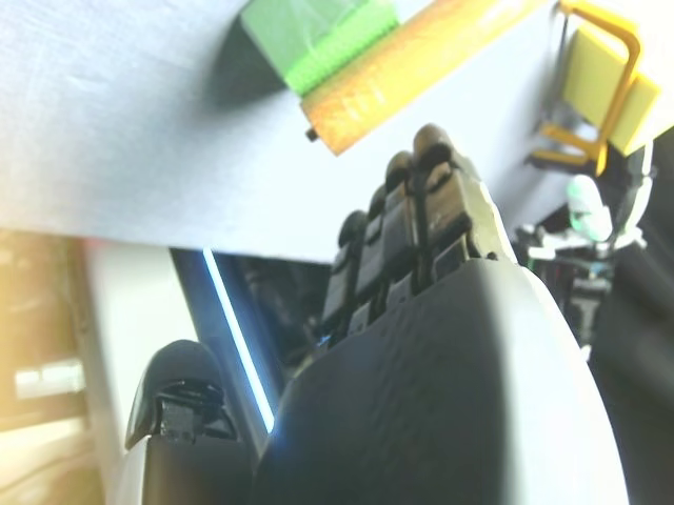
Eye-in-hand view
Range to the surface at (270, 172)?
~29.5 centimeters.
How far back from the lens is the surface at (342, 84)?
~16.2 centimeters.
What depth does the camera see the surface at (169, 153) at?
~23.3 centimeters.
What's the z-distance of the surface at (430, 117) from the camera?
~33.6 centimeters.
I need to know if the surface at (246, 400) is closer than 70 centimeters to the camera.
Yes.
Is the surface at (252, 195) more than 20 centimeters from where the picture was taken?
Yes.
